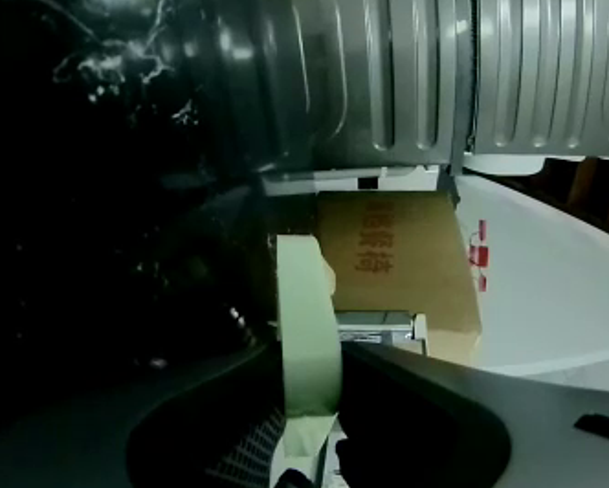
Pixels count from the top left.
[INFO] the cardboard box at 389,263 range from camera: 65.9 centimetres
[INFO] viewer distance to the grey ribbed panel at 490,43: 40.5 centimetres
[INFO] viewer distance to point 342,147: 60.8 centimetres
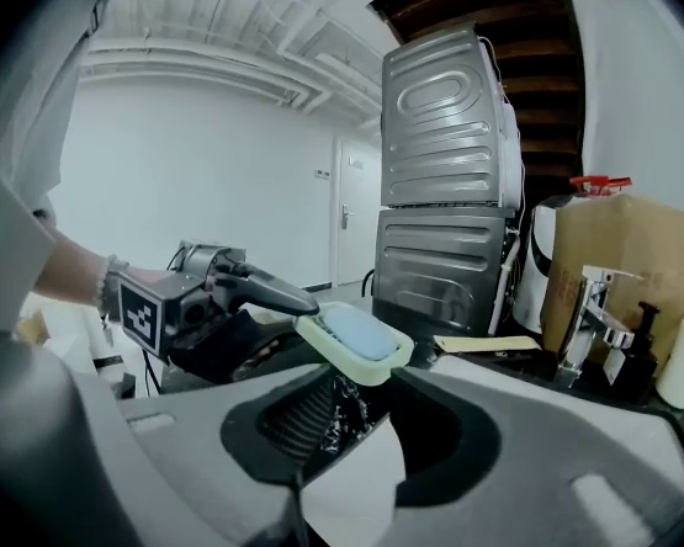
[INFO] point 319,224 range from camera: 247.8 centimetres
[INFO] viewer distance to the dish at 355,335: 17.3 centimetres
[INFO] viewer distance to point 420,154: 62.1 centimetres
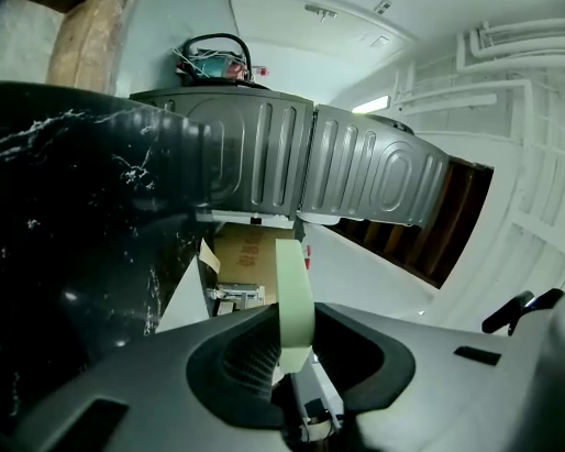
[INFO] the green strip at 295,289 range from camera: 10.1 centimetres
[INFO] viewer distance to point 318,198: 75.1 centimetres
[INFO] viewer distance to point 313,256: 199.4 centimetres
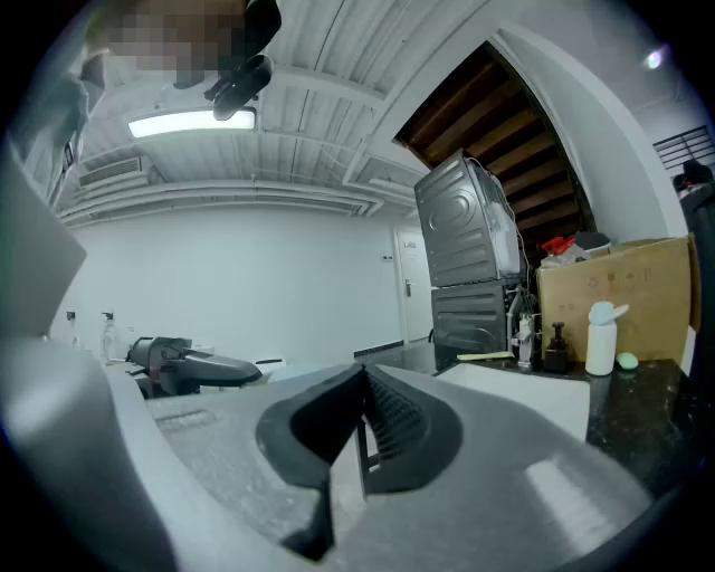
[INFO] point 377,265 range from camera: 293.3 centimetres
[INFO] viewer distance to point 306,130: 143.8 centimetres
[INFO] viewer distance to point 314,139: 143.0 centimetres
